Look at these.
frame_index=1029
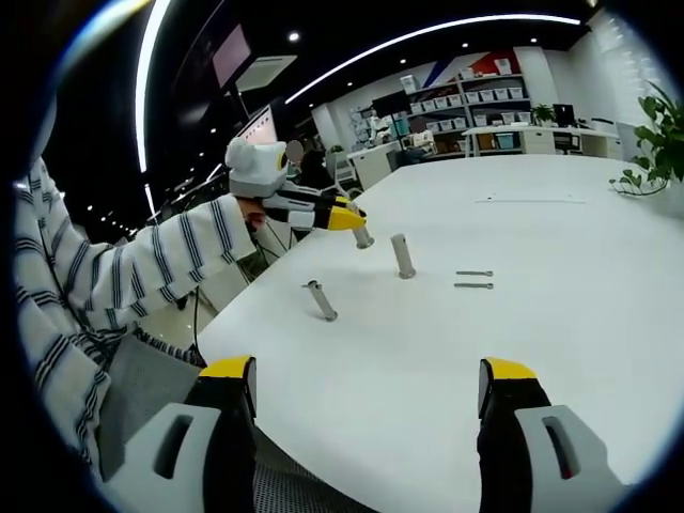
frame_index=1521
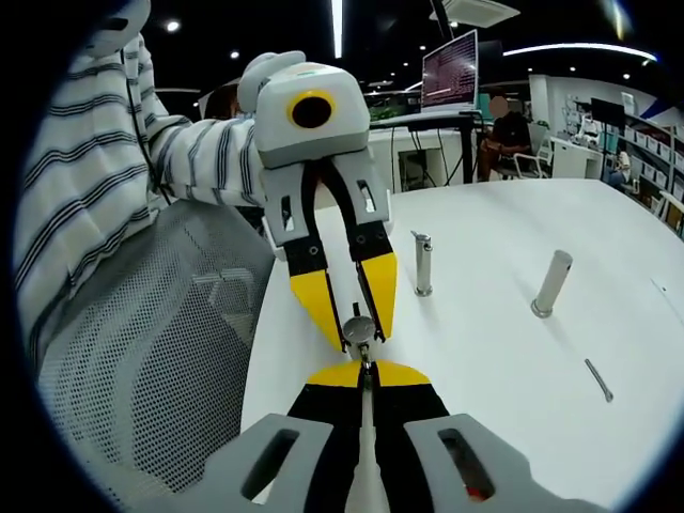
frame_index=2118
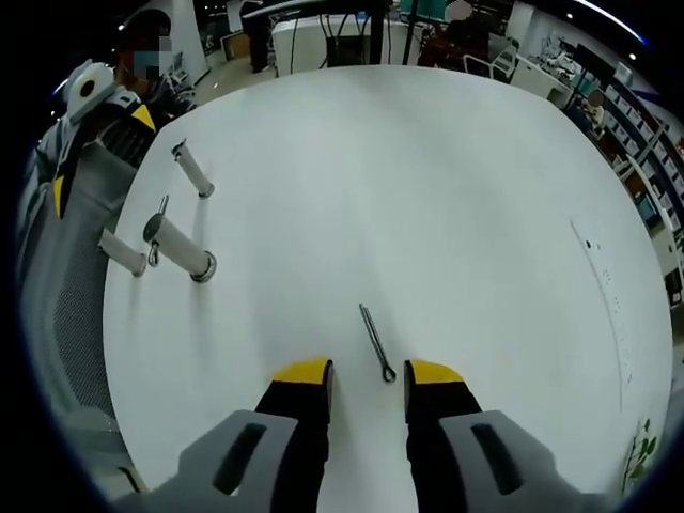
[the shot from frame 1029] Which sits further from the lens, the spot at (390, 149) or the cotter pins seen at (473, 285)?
The spot at (390, 149)
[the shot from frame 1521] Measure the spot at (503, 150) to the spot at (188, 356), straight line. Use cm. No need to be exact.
233 centimeters
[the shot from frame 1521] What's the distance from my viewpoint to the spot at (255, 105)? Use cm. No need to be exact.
11 centimeters
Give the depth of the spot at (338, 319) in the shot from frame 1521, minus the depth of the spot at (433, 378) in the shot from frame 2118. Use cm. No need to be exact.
3 centimeters
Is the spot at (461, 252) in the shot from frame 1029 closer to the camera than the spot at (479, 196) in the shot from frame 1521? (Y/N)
Y
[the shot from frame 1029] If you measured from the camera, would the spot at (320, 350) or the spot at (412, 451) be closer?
The spot at (412, 451)
